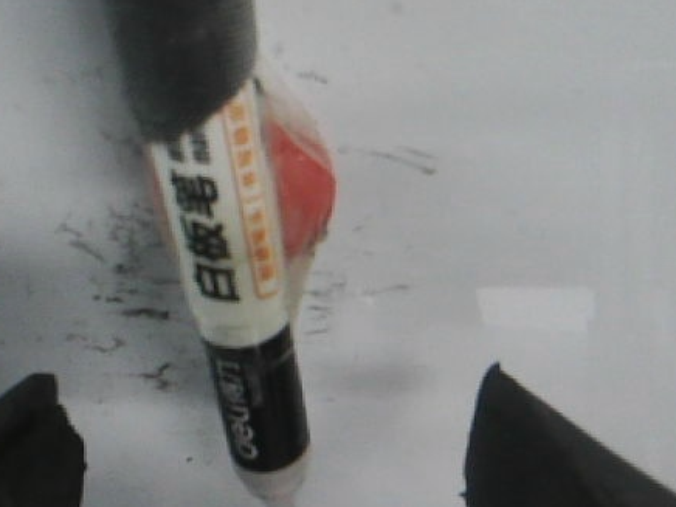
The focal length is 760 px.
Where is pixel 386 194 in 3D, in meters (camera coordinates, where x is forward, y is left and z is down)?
(0.134, -0.008, -0.010)

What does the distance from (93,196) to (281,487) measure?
6.0 cm

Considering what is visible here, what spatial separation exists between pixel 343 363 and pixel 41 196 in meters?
0.067

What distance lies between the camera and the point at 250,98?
9.7 centimetres

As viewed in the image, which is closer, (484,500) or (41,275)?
(484,500)

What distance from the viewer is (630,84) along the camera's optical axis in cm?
12.7

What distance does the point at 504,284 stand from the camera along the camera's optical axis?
0.147 m

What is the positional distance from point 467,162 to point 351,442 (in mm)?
70

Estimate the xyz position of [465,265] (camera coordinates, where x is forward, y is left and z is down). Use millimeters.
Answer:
(144, -24, 2)

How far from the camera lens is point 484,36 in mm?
120

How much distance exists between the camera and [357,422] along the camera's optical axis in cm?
16.5

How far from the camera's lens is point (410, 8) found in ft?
0.383

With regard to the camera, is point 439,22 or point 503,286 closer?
point 439,22

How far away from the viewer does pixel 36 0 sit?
4.35 inches

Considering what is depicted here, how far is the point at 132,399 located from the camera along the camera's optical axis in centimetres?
15.6

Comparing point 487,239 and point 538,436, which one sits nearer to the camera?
point 538,436

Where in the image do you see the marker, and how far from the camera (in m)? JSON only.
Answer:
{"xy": [241, 323], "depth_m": 0.112}

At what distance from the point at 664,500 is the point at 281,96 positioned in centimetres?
7.4
